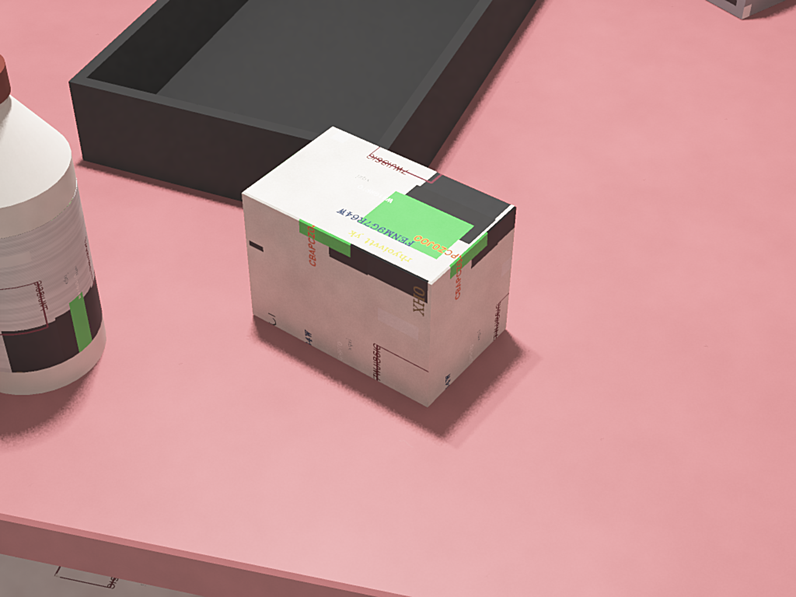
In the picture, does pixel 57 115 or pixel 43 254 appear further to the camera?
pixel 57 115

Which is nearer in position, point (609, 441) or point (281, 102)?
point (609, 441)

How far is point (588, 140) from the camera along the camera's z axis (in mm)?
788

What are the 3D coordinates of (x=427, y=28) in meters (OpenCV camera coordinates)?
(0.020, -0.182, 0.879)

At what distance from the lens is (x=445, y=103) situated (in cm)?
76.5

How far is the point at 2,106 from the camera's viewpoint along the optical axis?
0.55 metres

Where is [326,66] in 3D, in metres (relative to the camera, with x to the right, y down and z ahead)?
(-0.046, -0.149, 0.842)

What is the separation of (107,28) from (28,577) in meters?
0.89

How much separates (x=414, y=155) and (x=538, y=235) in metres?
0.08

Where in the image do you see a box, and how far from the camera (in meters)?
(379, 262), 0.583 meters

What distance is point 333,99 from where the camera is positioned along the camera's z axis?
814 mm

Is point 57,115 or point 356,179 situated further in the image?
point 57,115

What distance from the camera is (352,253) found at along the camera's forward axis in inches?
23.28

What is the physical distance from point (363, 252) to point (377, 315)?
3.5 cm

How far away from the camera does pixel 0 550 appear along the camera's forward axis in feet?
1.93

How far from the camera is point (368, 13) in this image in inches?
35.14

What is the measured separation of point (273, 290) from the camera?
2.119ft

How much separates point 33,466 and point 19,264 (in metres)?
0.09
